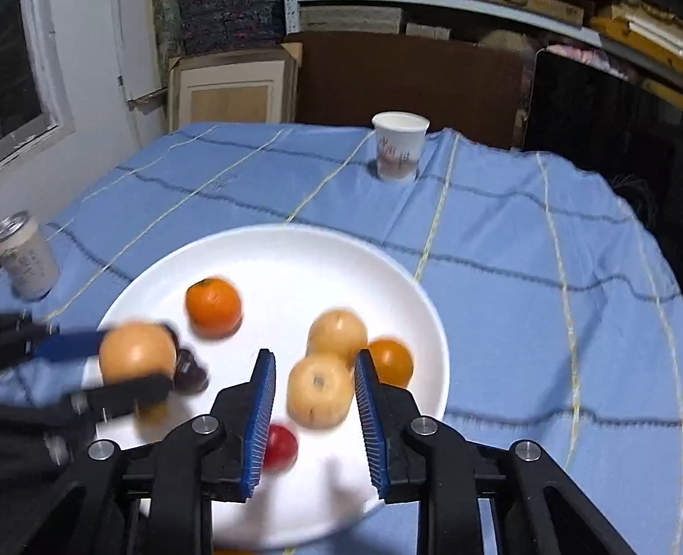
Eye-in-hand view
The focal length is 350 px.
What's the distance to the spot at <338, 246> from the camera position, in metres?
about 0.299 m
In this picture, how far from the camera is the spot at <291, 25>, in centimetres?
about 110.8 cm
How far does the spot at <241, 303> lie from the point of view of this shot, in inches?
about 10.0 in
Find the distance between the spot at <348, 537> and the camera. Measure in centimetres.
about 16.3 cm
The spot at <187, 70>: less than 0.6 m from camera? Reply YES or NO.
NO
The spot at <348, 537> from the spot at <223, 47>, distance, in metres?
about 1.711 m
